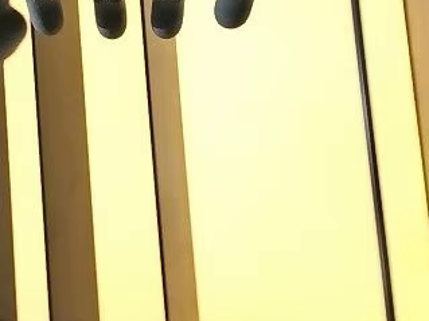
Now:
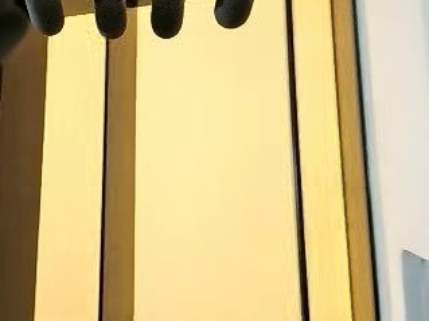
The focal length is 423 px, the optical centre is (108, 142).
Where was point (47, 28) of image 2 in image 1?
on the gripper
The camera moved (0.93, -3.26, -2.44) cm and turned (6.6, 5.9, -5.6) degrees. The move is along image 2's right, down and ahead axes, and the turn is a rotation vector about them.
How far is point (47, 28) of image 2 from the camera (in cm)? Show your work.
Match in image 1: it moves with the camera, so can't triangulate
Depth by eye ≈ 19.1 cm
